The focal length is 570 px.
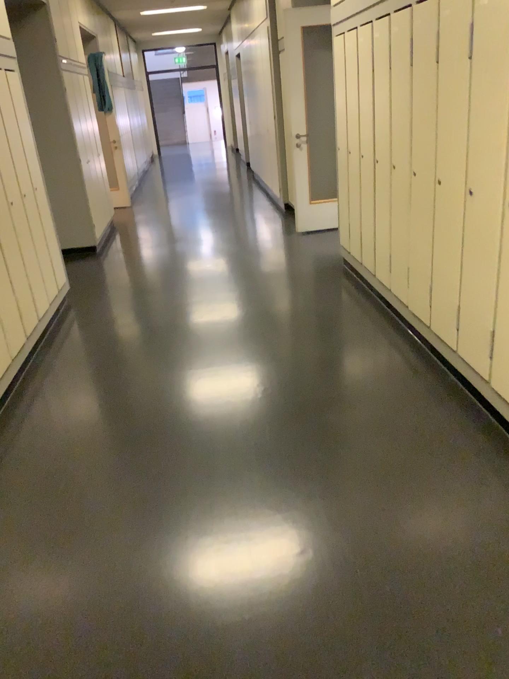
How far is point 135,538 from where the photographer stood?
2062mm

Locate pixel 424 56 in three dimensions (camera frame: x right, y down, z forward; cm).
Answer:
(79, -128, 261)

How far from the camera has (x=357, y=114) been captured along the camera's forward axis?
388 cm

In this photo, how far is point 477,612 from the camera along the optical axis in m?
1.65

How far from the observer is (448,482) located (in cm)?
218

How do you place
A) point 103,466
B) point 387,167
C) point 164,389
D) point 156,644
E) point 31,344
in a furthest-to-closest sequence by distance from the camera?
point 31,344
point 387,167
point 164,389
point 103,466
point 156,644

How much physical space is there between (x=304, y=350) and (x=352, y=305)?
2.59ft

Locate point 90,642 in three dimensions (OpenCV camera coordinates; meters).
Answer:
(-0.48, 0.92, 1.67)

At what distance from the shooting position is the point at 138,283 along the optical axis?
491cm

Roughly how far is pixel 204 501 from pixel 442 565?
2.95 feet

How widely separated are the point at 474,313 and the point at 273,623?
1.55 metres

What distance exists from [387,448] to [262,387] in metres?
0.82

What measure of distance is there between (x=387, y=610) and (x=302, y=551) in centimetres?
34

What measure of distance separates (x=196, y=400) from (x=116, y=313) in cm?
161

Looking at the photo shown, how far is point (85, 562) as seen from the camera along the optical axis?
1972mm

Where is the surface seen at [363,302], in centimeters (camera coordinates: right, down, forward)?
(78, -21, 402)

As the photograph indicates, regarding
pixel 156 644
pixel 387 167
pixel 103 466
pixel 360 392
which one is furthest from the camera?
pixel 387 167

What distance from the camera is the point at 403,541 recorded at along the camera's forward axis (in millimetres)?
1928

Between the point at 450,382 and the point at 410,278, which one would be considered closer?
the point at 450,382

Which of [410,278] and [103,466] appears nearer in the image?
[103,466]

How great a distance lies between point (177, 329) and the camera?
12.7 ft

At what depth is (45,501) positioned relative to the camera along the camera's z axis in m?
2.32
